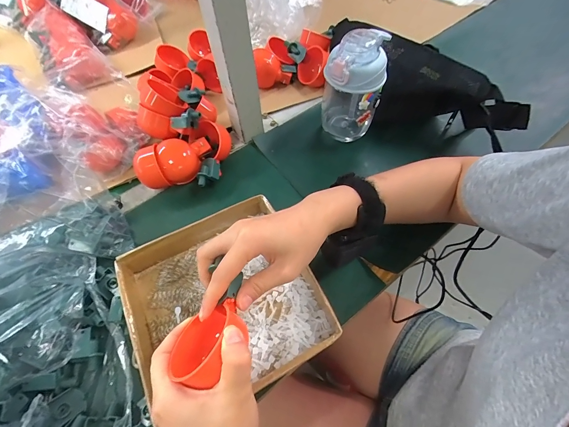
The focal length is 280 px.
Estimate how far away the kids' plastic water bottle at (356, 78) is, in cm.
41.6
